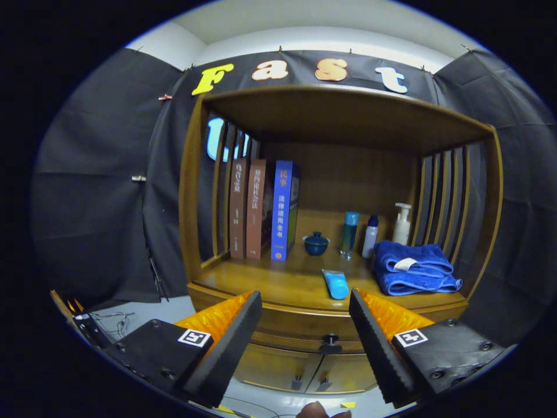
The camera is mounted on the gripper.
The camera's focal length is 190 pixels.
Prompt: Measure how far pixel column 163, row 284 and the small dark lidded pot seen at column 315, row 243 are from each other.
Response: 127.0 cm.

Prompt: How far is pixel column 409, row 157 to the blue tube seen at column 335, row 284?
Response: 53.4 cm.

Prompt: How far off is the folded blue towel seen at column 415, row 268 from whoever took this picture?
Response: 27.1 cm.

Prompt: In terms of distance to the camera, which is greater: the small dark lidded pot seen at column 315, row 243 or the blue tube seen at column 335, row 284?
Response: The small dark lidded pot.

